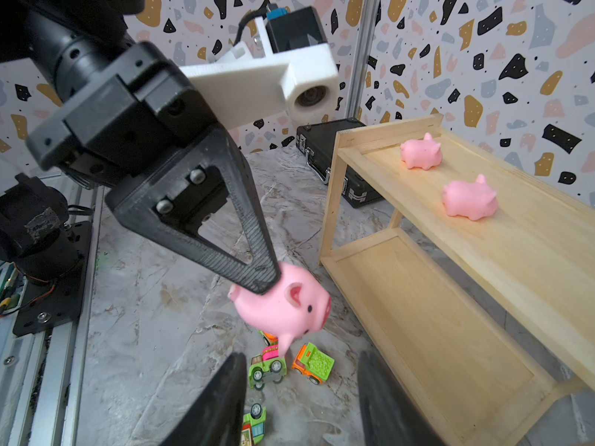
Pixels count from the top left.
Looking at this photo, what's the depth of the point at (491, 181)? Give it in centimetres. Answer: around 26.8 centimetres
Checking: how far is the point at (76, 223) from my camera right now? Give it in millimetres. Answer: around 475 millimetres
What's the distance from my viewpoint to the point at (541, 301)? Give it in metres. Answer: around 0.164 metres
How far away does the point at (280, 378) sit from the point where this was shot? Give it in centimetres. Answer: around 31.3 centimetres
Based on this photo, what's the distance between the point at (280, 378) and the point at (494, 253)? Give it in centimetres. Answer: around 26.5 centimetres
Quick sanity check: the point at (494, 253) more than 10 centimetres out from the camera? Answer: yes
